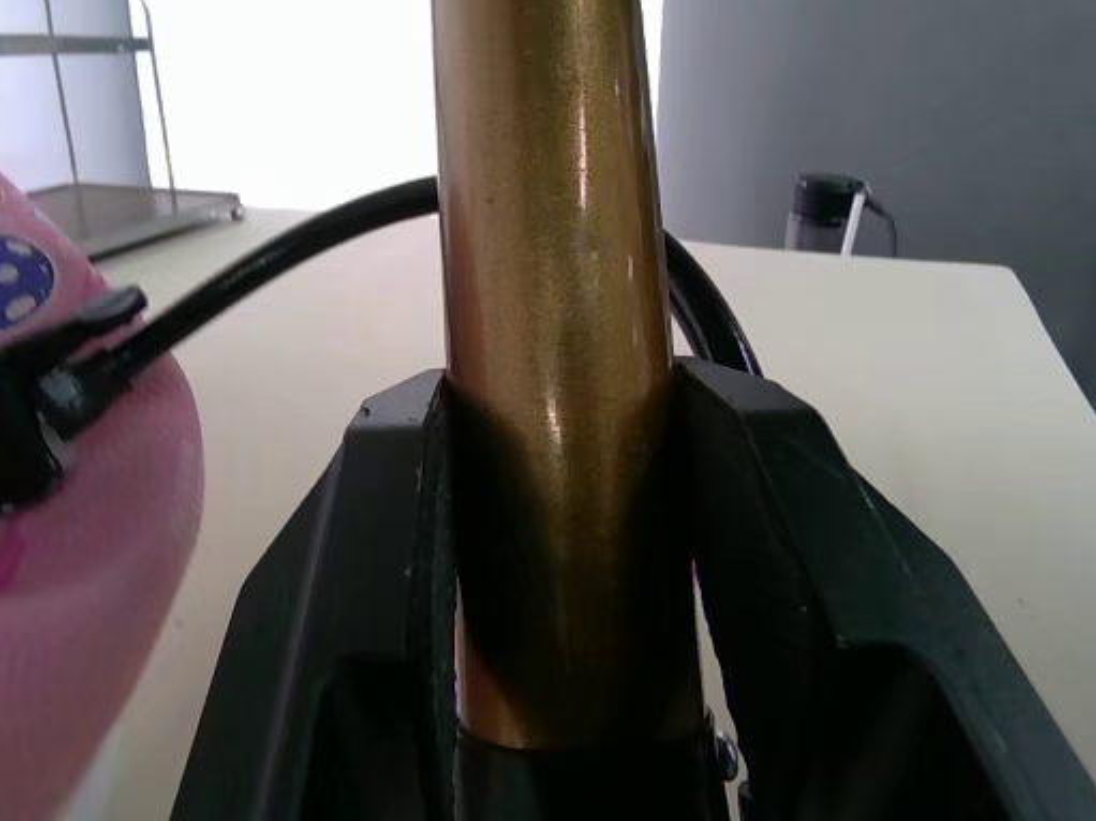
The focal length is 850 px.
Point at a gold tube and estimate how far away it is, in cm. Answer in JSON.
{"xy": [578, 629], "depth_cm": 8.3}
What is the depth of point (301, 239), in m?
0.161
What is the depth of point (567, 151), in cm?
9.1
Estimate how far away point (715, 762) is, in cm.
8.9
